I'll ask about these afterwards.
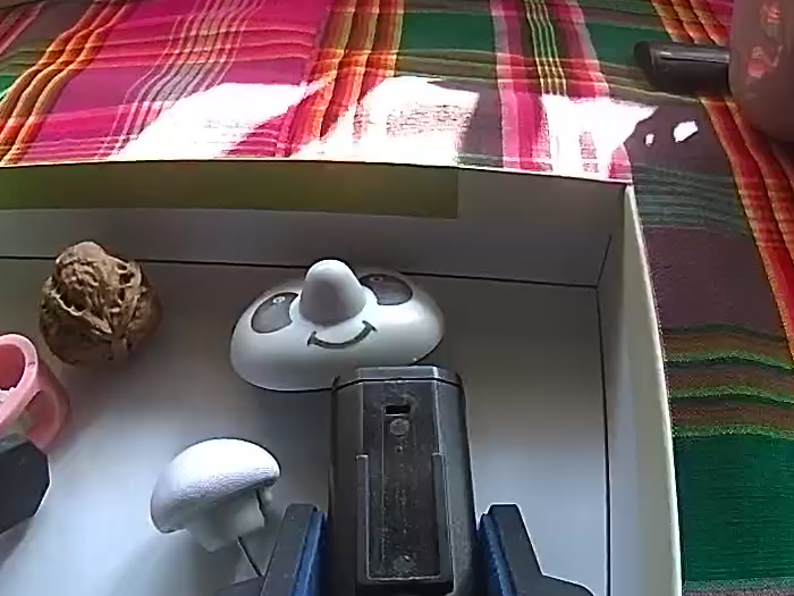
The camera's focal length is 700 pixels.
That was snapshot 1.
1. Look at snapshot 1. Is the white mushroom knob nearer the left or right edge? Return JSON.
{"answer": "left"}
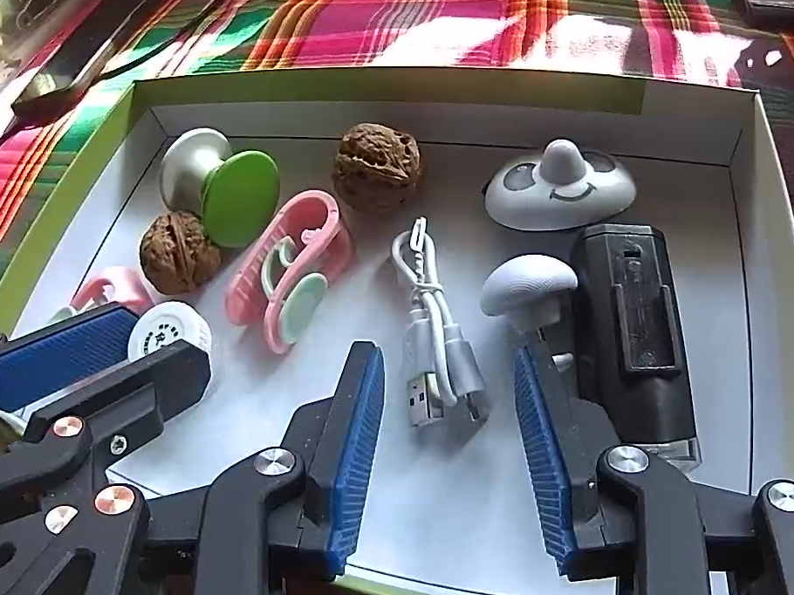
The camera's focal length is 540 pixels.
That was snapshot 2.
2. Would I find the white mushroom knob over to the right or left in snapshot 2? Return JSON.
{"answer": "right"}
